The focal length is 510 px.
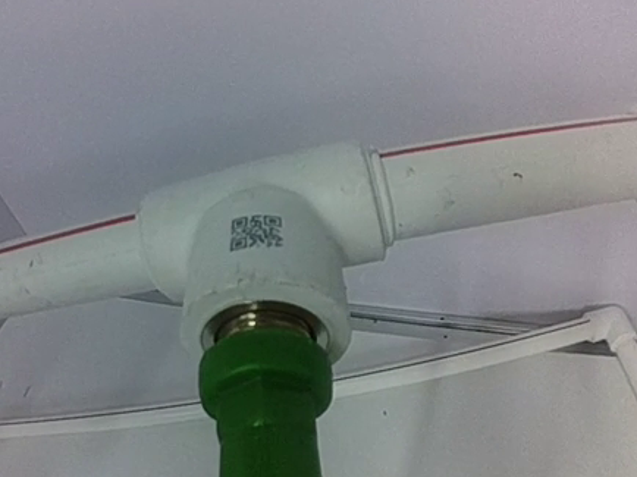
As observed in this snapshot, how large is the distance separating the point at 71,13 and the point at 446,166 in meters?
0.49

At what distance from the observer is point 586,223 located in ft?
1.49

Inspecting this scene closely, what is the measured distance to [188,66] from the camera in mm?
466

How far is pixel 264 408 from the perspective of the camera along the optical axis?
0.09 meters

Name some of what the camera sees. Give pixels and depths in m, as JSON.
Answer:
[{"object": "green faucet", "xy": [272, 413], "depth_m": 0.090}]

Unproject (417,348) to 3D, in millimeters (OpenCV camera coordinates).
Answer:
(114, 124, 560)

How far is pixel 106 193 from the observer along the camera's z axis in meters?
0.65

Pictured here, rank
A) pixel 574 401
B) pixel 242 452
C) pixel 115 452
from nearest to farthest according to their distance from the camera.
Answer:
pixel 242 452, pixel 574 401, pixel 115 452

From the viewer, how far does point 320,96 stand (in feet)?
1.47

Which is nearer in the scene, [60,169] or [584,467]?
[584,467]

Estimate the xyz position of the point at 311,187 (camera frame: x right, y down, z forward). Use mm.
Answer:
(-2, -13, 128)

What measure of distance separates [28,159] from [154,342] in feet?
1.08

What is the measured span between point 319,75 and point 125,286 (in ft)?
1.12

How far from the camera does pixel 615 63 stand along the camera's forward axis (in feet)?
1.11

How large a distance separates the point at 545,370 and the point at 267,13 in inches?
17.58

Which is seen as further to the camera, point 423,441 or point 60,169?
point 60,169

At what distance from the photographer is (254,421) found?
0.291 ft

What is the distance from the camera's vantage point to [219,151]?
53.3 centimetres
